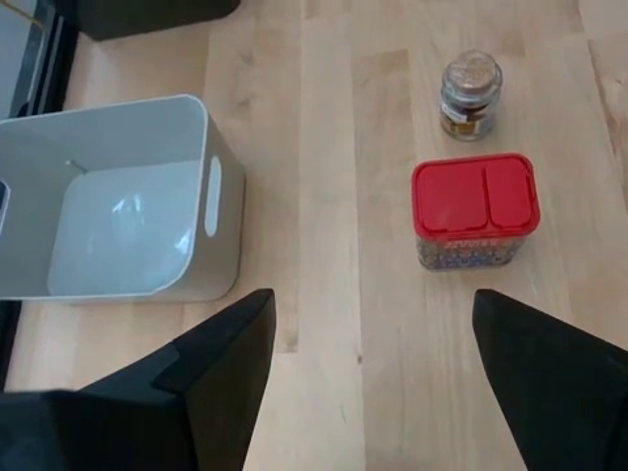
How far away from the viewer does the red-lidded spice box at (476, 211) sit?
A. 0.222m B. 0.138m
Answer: A.
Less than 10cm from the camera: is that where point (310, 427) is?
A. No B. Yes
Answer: A.
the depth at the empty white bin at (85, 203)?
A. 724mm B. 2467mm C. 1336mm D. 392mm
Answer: D.
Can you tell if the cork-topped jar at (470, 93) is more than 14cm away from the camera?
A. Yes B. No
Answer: A.
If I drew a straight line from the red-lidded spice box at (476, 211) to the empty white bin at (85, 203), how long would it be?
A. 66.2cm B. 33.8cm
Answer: B.
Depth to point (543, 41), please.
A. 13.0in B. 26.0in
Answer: A.
